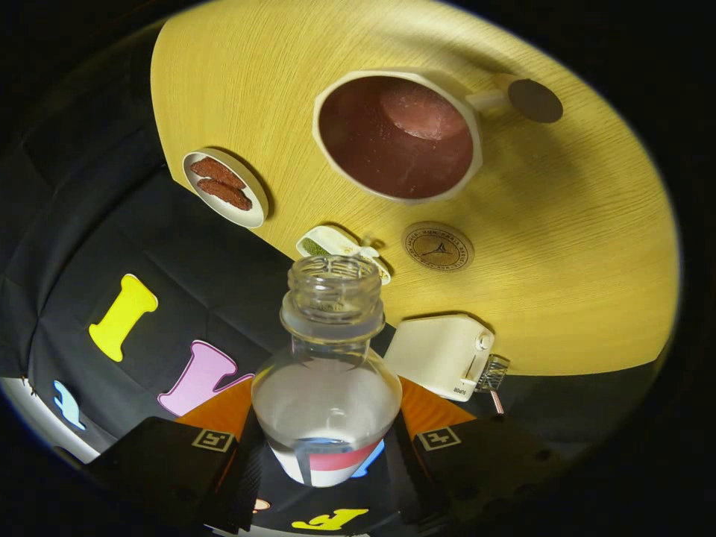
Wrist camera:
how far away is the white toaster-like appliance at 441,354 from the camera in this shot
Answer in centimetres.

Looks like 34.8 centimetres.

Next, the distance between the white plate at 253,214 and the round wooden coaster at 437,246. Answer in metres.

Straight line: 0.344 metres.

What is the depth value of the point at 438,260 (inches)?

Somewhere near 12.6 inches.

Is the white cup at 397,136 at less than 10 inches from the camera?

Yes.

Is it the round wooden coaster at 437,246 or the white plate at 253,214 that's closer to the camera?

That would be the round wooden coaster.

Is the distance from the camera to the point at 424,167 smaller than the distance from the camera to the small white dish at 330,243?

Yes.

